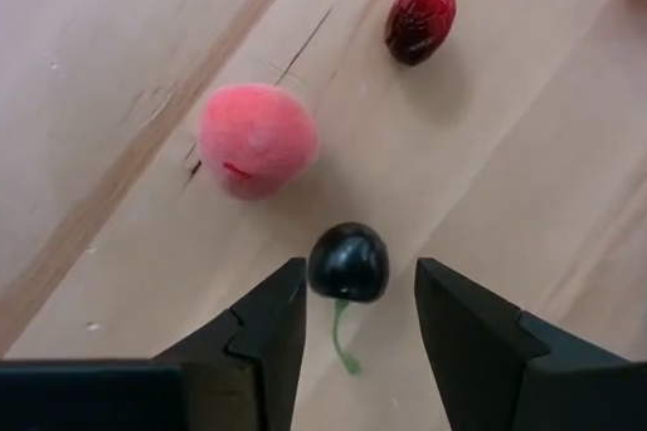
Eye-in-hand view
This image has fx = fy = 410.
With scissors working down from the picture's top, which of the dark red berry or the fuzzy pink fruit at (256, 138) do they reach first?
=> The dark red berry
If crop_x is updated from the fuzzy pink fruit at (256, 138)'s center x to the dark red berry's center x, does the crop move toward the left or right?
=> Right
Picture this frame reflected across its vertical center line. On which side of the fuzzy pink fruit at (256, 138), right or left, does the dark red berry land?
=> Left
